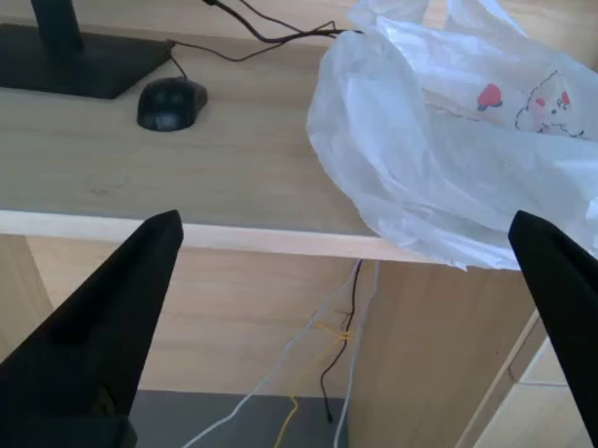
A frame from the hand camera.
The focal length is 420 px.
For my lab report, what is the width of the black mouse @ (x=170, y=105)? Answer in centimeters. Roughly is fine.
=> The black mouse @ (x=170, y=105) has a width of 6 cm.
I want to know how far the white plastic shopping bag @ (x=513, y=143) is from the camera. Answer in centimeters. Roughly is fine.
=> The z-distance from the camera to the white plastic shopping bag @ (x=513, y=143) is 19 cm.
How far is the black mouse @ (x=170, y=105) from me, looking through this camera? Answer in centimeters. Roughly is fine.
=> Looking through the camera, the black mouse @ (x=170, y=105) is about 36 cm away.
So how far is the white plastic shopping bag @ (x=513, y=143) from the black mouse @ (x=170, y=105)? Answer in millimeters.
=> The estimated distance from the black mouse @ (x=170, y=105) to the white plastic shopping bag @ (x=513, y=143) is 285 mm.
